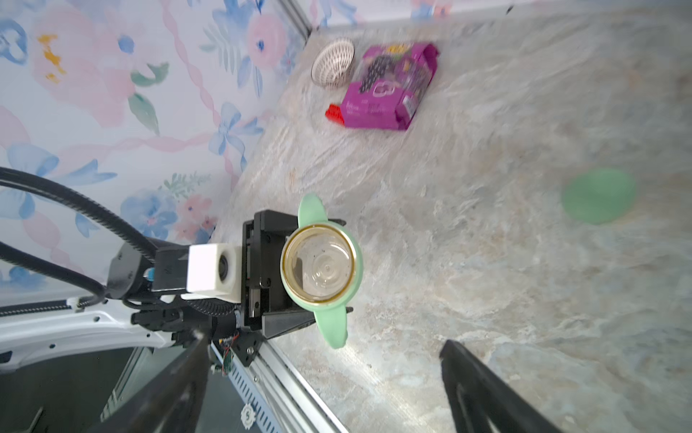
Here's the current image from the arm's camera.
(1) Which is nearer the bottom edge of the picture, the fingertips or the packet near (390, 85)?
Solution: The fingertips.
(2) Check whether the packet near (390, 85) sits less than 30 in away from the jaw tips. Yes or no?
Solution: Yes.
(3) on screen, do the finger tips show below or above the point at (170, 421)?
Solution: Above.
